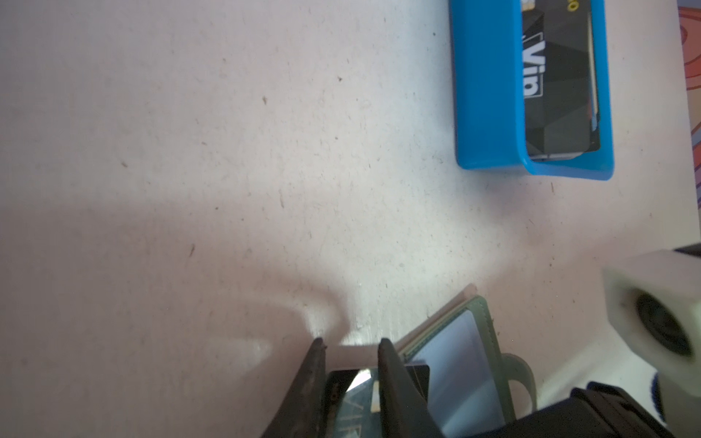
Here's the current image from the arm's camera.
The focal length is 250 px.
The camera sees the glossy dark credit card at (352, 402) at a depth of 10.2cm.
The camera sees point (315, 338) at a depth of 10.2cm.
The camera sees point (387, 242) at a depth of 11.7cm.
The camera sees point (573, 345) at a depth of 19.4cm.
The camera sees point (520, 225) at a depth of 16.6cm.
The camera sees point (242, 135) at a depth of 9.0cm.
